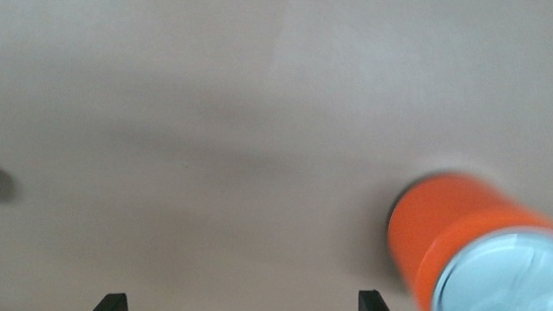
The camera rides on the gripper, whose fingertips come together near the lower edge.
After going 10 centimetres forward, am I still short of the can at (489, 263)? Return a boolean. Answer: True
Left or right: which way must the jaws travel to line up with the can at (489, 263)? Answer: Right
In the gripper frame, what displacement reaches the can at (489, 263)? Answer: Right 23.6 centimetres, down 7.8 centimetres and forward 22.2 centimetres
